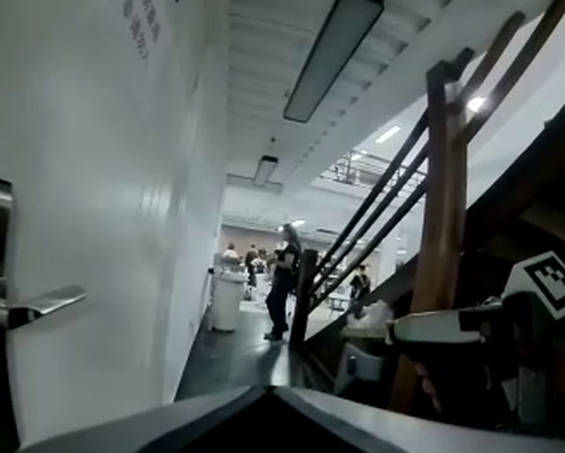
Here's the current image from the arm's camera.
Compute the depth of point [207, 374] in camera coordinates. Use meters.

About 1.965m.

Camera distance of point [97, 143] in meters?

About 0.383m.

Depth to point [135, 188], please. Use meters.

About 0.588m.

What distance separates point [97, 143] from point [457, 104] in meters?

About 1.607m.

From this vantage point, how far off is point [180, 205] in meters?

About 1.134m.

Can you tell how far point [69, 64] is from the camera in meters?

About 0.264m.

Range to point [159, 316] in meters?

About 0.940m.

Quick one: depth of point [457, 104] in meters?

About 1.241m.

